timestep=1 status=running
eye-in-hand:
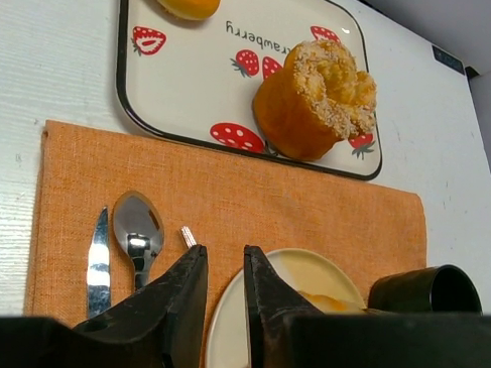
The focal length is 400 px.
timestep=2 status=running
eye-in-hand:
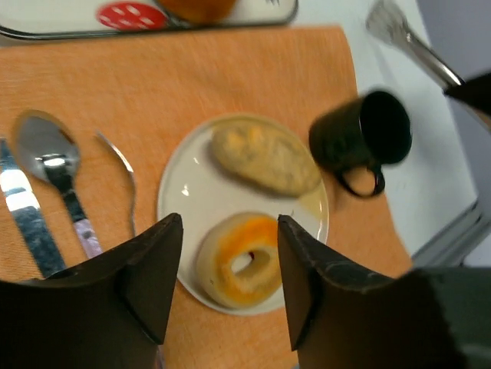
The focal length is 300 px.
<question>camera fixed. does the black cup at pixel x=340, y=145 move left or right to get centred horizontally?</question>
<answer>left</answer>
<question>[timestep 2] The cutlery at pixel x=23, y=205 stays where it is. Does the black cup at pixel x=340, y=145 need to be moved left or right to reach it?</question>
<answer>left</answer>
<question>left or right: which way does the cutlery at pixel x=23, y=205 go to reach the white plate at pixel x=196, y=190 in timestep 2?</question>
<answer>right</answer>
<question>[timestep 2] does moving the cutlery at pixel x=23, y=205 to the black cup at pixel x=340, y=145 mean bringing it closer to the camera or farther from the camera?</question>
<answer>farther</answer>
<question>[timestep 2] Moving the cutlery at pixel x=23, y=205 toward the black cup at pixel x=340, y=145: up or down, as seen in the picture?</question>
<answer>up</answer>
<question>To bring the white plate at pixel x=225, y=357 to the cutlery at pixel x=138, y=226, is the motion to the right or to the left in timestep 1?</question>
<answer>left</answer>
